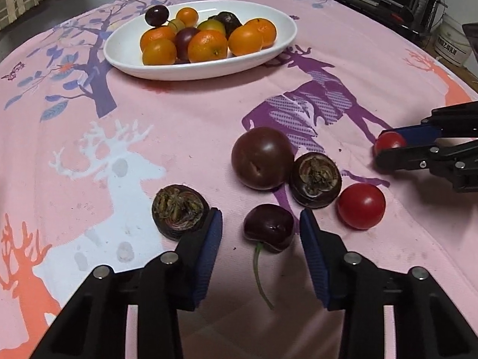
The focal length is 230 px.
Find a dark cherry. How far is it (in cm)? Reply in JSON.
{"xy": [269, 228], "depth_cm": 11.9}
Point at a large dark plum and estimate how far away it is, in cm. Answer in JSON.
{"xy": [262, 158], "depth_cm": 13.7}
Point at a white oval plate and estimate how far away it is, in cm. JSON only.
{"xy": [124, 54], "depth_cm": 24.0}
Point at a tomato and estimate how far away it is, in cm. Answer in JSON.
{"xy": [390, 140], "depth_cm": 16.9}
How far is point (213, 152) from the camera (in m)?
0.172
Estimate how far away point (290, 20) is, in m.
0.279
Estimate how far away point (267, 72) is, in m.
0.246
